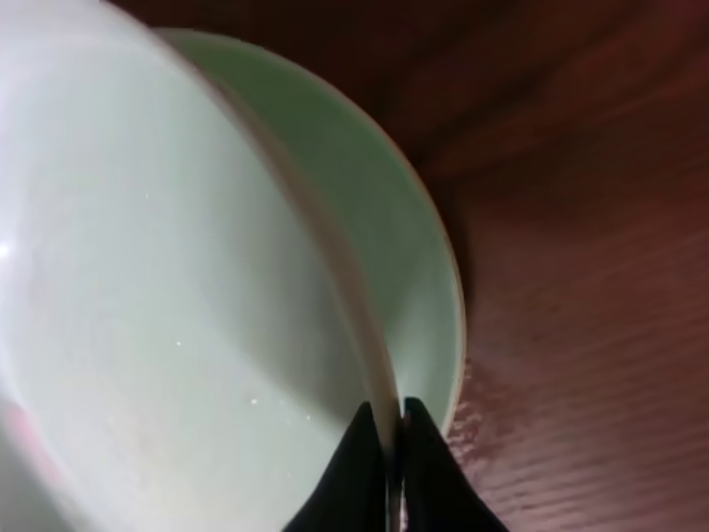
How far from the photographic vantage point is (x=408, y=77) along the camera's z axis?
15.3 centimetres

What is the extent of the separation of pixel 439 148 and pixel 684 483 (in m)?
0.14

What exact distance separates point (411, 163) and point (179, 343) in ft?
0.29

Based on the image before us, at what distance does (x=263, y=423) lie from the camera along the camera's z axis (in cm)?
12.6

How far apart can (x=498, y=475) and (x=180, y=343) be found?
117 millimetres

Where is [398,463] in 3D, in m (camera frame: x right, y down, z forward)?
(0.007, 0.033, 0.080)

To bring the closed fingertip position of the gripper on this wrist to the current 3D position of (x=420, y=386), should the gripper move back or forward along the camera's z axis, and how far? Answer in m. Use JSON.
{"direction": "forward", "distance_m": 0.064}

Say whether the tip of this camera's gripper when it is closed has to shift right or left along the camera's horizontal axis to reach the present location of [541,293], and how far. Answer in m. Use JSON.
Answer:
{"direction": "right", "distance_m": 0.057}

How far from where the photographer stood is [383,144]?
0.507 feet

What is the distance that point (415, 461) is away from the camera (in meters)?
0.07

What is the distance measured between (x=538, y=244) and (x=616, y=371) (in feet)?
0.16

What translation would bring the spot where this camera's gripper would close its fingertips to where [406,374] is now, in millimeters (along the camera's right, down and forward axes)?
(13, 2, 65)

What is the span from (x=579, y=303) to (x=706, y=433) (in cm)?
6.0

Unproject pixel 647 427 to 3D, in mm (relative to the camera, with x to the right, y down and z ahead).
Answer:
(98, 54, 154)

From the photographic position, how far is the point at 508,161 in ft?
0.49

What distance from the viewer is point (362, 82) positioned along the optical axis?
0.16 metres

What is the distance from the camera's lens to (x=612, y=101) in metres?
0.14

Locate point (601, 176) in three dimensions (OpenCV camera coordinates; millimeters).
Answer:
(77, -28, 145)

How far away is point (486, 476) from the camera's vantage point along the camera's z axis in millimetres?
168

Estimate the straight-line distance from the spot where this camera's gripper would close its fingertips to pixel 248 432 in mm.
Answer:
49

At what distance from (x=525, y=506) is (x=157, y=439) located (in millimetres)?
126

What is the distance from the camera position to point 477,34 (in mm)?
147
